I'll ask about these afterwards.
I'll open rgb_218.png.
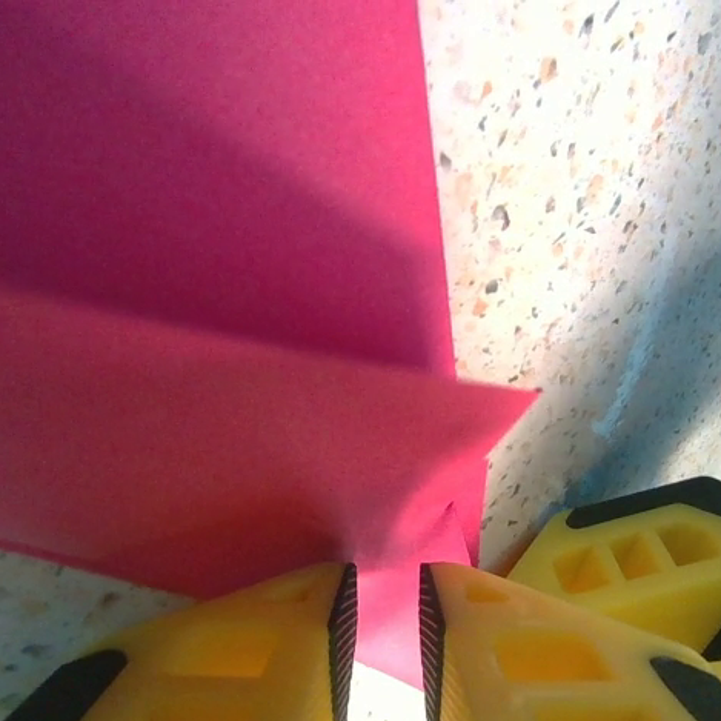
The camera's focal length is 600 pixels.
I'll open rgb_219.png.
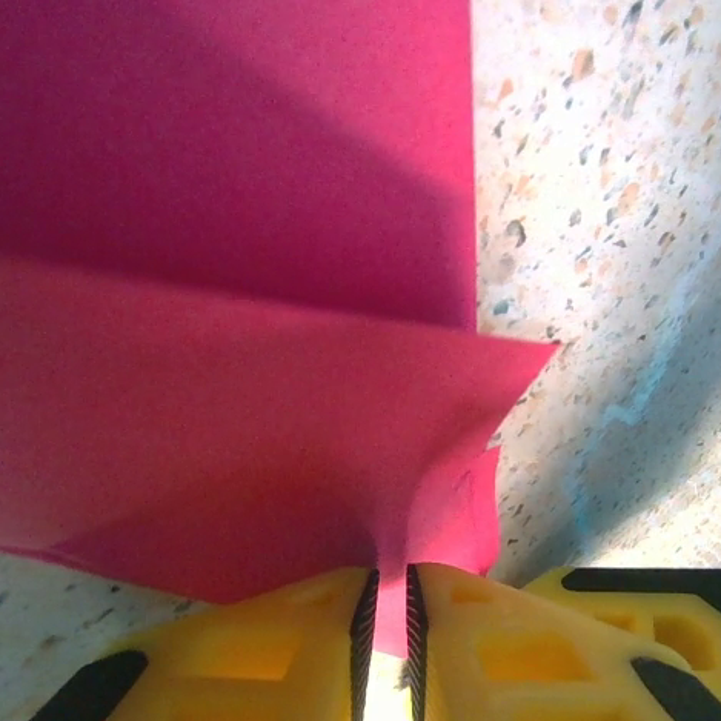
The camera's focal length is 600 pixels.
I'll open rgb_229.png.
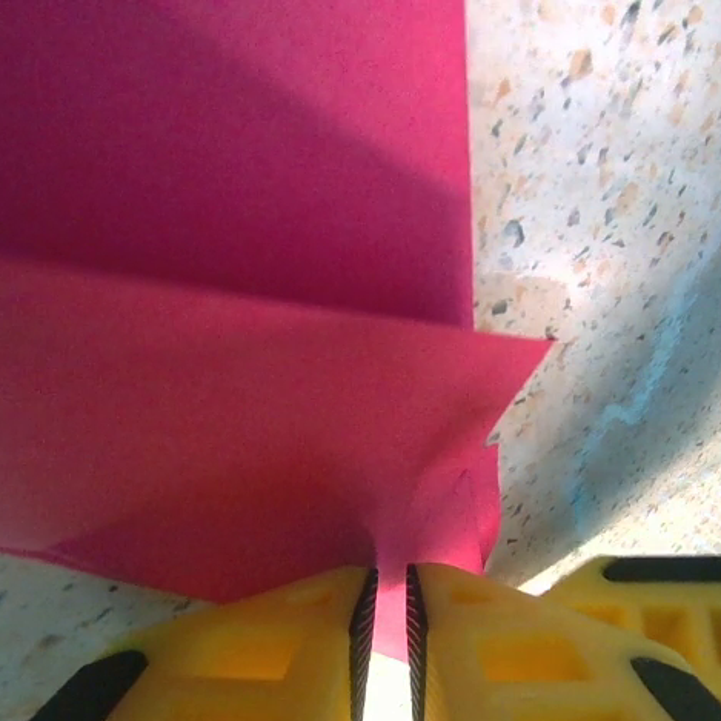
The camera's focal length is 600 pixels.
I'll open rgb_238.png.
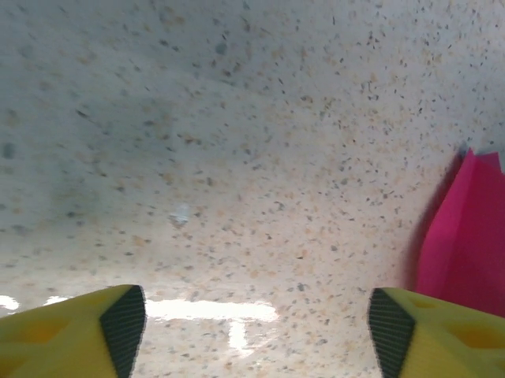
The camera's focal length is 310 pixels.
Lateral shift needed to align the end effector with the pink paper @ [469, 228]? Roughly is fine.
123mm right.
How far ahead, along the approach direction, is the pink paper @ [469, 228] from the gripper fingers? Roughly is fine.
Approx. 81mm.
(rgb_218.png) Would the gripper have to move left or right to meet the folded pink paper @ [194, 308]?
Left.
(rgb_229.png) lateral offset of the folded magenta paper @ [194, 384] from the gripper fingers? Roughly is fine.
17mm left.
